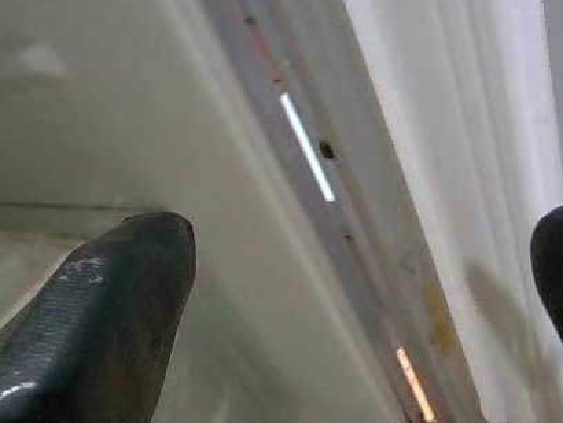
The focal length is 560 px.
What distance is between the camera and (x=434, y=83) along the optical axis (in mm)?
176

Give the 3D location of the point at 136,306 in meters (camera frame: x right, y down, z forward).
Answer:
(-0.019, 0.012, 0.074)

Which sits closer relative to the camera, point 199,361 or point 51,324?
point 51,324

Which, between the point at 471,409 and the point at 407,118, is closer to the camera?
the point at 407,118

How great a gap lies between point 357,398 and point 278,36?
0.276 m

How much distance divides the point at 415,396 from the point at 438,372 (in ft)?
0.139

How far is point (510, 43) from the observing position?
0.495 ft

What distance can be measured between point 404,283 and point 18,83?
23.4 centimetres

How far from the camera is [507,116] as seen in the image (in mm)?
161

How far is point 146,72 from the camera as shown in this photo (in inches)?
10.47

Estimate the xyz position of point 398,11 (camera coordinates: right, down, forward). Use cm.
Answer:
(3.6, -6.1, 16.8)

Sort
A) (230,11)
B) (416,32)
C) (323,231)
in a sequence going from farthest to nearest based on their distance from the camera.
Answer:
1. (323,231)
2. (230,11)
3. (416,32)

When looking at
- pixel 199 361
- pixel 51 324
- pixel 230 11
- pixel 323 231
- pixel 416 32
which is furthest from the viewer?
pixel 199 361

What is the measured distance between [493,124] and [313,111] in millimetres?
94

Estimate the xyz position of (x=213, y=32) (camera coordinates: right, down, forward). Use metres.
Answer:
(-0.027, -0.073, 0.233)

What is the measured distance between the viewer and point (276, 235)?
30.9 centimetres

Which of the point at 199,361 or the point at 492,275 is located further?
the point at 199,361

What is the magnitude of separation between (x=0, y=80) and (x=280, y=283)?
19.2 cm

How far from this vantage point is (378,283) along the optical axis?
0.312 meters

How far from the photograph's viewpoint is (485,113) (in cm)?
16.5

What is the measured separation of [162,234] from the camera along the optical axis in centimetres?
8.8

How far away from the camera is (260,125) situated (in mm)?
261

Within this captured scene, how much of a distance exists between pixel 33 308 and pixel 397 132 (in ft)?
0.567
